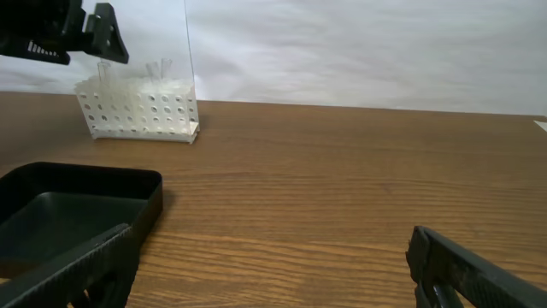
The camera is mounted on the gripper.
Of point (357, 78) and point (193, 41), point (193, 41) is higher.
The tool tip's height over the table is 16.6 cm.
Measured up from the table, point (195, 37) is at 13.3 cm.
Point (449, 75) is 7.9 cm above the table.
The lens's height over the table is 24.7 cm.
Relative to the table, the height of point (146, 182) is 3.0 cm.
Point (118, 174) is 3.7 cm above the table.
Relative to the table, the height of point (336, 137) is 0.0 cm.
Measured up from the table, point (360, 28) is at 16.1 cm.
